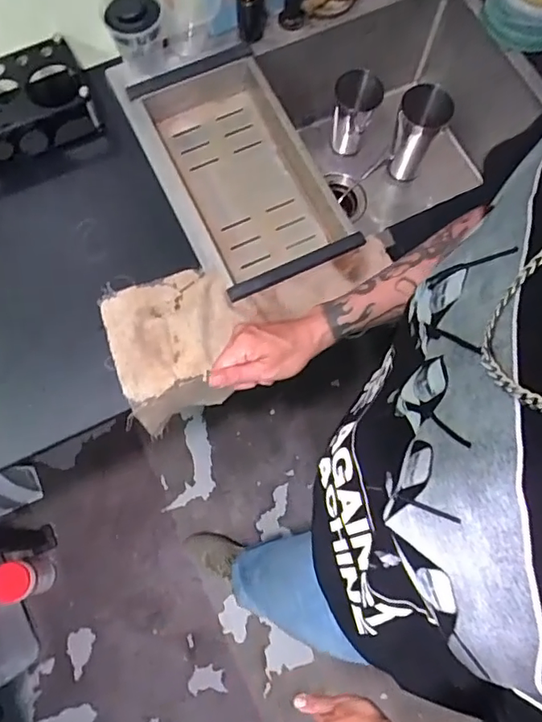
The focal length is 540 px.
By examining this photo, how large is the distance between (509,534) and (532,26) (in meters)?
0.859

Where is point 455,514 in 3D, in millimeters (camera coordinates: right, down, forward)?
(91, 76, 265)

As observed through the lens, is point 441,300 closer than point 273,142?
Yes

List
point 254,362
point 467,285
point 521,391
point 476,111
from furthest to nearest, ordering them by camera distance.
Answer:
1. point 476,111
2. point 254,362
3. point 467,285
4. point 521,391

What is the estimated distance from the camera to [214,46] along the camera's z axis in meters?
0.835

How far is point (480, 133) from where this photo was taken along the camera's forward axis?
40.13 inches

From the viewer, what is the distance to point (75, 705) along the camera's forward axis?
1394 millimetres

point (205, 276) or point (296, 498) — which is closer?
point (205, 276)

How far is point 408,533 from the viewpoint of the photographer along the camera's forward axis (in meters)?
0.303

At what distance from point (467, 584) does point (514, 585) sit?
0.102 ft

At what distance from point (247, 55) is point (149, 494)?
1150 mm

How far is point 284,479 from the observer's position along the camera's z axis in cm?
156.3

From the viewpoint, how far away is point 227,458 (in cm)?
156.5

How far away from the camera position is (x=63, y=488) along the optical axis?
1.507m

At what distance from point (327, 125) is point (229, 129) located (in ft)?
1.055

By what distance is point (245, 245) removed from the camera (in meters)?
0.795

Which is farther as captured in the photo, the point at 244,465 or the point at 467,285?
the point at 244,465

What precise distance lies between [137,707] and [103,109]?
1.415 meters

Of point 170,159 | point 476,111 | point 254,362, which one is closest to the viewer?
point 254,362

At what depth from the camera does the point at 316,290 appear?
73.2 cm

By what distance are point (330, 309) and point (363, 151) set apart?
0.564 meters

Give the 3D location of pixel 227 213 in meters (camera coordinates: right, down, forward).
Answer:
(-0.065, -0.220, 0.803)

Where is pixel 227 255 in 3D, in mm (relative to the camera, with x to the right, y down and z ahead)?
(-64, -155, 787)
